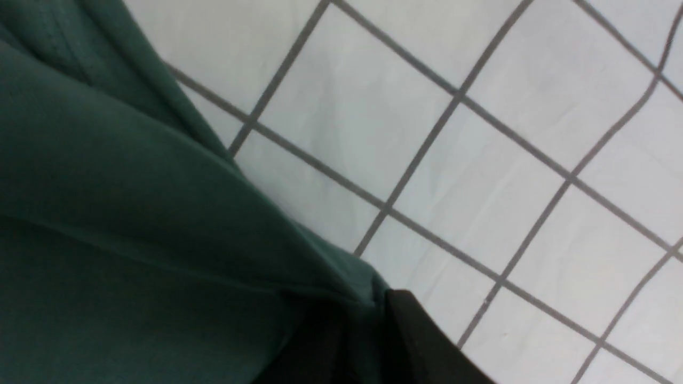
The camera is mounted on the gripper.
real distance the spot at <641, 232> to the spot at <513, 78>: 7.6 centimetres.
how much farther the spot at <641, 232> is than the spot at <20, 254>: 4.7 centimetres.
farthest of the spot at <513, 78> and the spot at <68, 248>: The spot at <513, 78>.
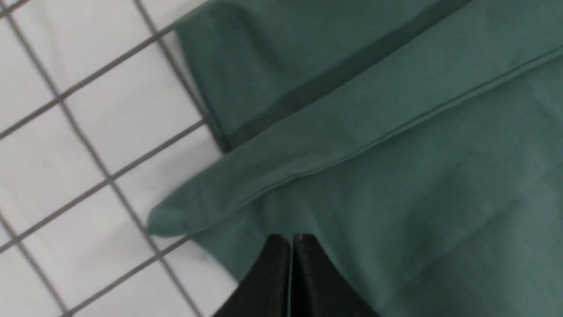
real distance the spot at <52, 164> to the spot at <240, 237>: 8.6 centimetres.
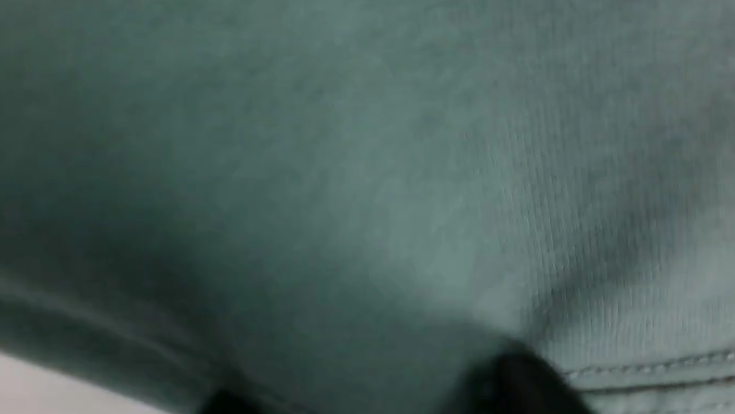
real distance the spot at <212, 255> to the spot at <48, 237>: 1.7 centimetres.
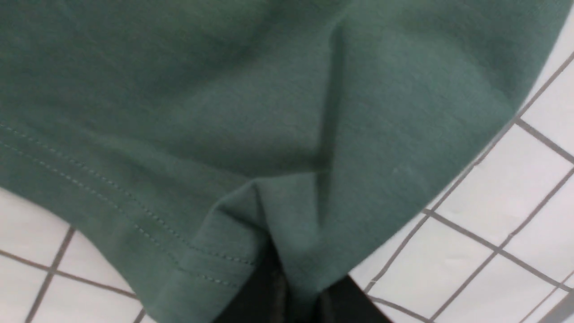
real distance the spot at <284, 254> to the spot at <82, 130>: 9.1 centimetres.
